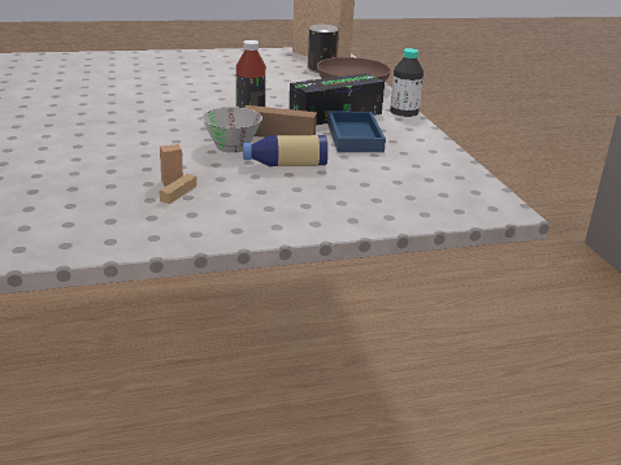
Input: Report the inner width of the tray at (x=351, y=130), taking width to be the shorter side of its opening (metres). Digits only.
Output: 0.077
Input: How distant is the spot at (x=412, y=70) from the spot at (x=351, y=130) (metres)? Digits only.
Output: 0.198
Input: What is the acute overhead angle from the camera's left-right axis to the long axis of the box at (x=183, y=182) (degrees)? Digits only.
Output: 65
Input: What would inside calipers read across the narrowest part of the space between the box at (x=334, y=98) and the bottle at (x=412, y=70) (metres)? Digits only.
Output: 0.025
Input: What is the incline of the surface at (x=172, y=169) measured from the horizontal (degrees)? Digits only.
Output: 90
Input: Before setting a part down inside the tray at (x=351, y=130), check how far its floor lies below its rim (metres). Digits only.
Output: 0.021
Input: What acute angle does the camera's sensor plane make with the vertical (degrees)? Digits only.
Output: 30
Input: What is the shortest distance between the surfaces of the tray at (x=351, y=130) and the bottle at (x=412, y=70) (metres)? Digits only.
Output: 0.088
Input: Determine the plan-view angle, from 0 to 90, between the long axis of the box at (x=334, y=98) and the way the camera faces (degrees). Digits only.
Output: 58
